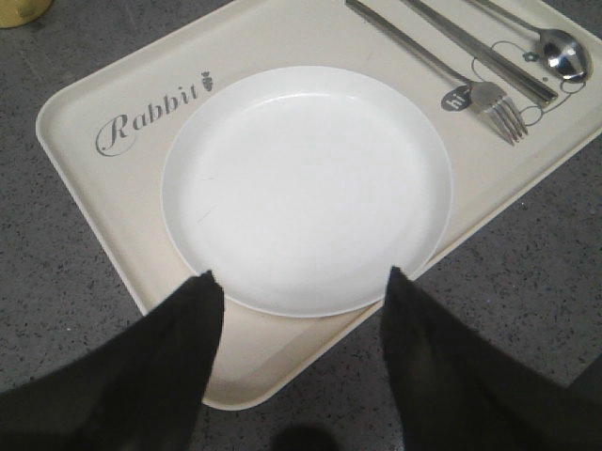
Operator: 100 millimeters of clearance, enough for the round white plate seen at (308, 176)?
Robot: Nope
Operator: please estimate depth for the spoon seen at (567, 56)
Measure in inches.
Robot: 13.8 inches
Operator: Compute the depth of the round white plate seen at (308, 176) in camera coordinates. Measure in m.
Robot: 0.313 meters
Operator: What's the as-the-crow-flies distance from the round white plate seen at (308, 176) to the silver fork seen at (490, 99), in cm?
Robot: 14.3 centimeters
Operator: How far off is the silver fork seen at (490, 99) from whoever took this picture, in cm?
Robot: 33.1 centimeters
